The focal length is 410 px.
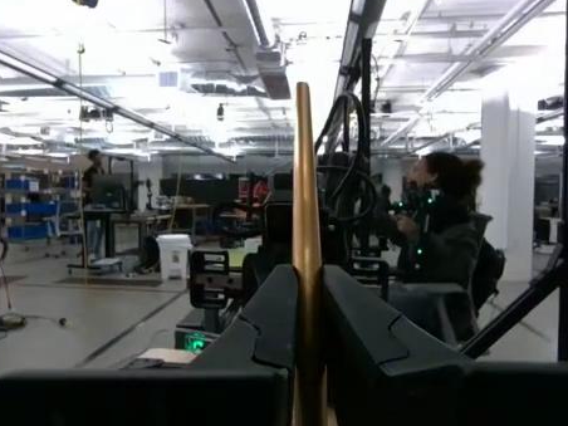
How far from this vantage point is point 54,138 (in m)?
5.437

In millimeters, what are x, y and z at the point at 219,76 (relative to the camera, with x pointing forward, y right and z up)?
(5254, -846, 1776)

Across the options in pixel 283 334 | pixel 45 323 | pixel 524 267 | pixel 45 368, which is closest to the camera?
pixel 283 334

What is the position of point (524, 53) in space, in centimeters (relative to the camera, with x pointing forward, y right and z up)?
(481.6, 279.8, 186.0)

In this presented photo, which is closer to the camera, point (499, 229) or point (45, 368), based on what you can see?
point (45, 368)

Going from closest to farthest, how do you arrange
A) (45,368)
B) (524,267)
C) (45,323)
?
(45,368), (45,323), (524,267)

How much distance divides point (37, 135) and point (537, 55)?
6472 millimetres

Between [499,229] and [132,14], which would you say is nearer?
[132,14]

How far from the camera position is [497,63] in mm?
4993

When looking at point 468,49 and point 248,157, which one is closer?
point 468,49

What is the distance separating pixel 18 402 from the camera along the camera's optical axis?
0.112 ft

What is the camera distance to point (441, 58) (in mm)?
4642

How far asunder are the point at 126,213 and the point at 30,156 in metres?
1.521

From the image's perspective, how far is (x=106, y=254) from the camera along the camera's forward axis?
5.505 m

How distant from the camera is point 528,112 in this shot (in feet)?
16.446

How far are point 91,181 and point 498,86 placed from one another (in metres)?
5.389

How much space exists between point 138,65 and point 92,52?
0.557 m

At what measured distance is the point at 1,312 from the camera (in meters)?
3.667

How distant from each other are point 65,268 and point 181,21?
11.743 ft

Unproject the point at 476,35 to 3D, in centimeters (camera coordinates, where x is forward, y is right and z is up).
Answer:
(437.3, 204.1, 188.0)

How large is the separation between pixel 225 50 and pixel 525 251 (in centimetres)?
438.5

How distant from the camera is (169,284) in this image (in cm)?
488.9

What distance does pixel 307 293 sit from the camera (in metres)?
0.093
